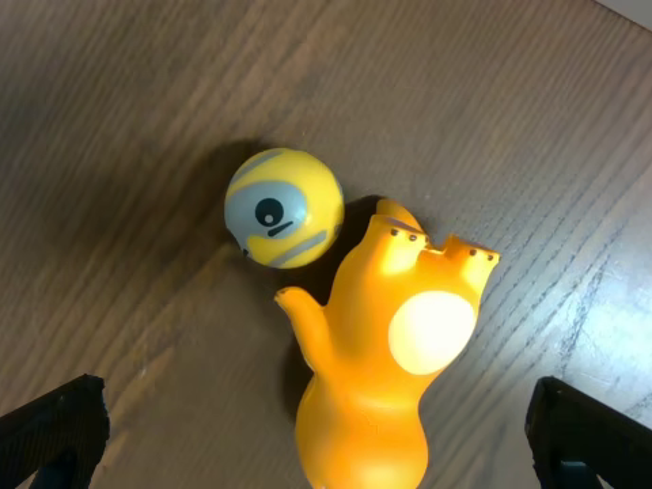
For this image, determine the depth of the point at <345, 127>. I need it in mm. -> The camera is 247 mm from the point at <345, 127>.
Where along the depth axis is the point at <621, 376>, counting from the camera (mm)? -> Roughly 242 mm from the viewpoint.
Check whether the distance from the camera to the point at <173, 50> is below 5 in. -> no
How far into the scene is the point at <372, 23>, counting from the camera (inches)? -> Around 9.6 in.
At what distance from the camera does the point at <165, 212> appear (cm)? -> That's 25.8 cm.
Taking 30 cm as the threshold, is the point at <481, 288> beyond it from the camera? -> no
